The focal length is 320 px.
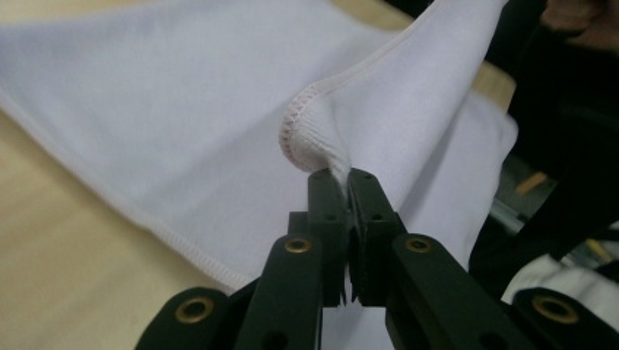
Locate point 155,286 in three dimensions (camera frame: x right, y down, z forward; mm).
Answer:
(-78, 56, 159)

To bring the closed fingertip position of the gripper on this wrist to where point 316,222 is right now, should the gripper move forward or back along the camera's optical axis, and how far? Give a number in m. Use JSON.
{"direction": "back", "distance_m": 0.036}

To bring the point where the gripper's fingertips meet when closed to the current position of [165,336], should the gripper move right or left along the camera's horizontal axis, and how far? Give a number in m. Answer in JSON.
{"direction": "left", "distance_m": 0.032}

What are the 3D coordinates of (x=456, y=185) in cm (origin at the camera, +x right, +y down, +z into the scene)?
(12.4, 0.9, 26.7)

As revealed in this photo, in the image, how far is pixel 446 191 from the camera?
0.851 feet

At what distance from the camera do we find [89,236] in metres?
0.164

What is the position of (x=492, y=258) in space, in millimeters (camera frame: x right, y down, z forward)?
(178, 81, 306)

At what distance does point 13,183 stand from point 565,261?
46.7 cm

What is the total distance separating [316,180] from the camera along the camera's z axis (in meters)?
0.100

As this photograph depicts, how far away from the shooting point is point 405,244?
0.070 m

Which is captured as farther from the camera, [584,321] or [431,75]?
[431,75]

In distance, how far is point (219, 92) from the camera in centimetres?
25.8

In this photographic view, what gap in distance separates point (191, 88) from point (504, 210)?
1.426m

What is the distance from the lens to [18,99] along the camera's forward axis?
0.649 ft

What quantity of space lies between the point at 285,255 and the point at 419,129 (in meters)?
0.124

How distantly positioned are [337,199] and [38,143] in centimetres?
19.7

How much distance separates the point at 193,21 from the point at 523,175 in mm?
1625

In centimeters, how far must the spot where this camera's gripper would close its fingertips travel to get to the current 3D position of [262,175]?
11.5

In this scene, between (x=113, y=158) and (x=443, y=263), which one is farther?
(x=113, y=158)

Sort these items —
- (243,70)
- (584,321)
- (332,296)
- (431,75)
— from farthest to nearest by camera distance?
1. (243,70)
2. (431,75)
3. (332,296)
4. (584,321)

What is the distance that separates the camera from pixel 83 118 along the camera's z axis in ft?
0.675

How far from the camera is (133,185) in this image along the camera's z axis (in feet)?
0.618

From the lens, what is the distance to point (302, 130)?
0.114 meters

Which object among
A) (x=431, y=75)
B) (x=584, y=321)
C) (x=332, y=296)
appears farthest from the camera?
(x=431, y=75)

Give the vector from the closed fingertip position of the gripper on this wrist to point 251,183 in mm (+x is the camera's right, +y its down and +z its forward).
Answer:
(-49, -2, 101)

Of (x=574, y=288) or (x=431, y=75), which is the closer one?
(x=431, y=75)

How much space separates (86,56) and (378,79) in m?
0.220
